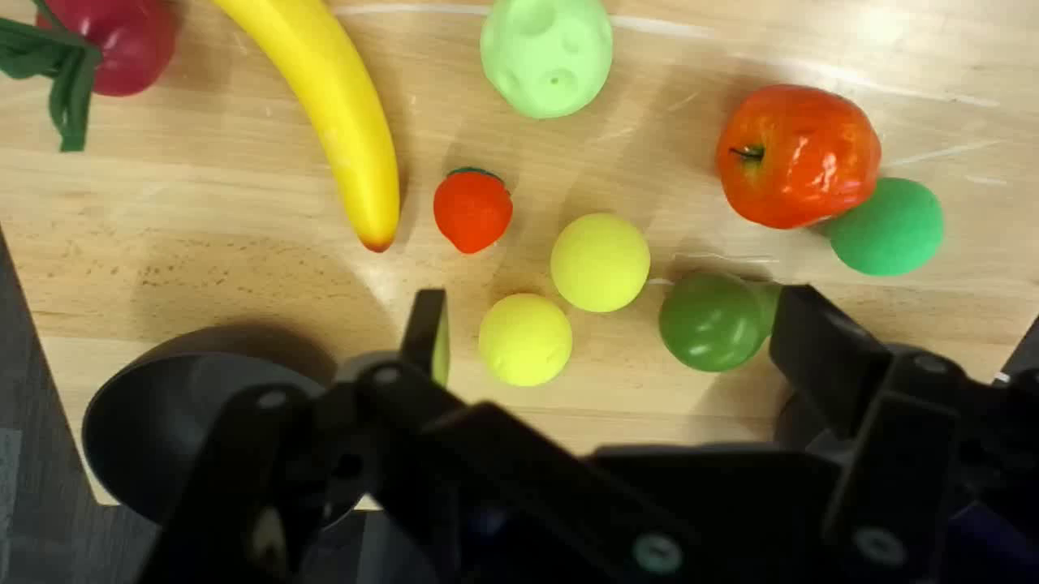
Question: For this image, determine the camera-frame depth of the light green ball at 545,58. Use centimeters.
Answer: Approx. 28.1 centimeters.

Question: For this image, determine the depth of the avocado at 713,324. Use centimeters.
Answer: Approx. 37.0 centimeters.

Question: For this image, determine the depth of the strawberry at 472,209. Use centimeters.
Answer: Approx. 32.0 centimeters.

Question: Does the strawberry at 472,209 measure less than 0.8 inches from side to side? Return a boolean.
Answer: False

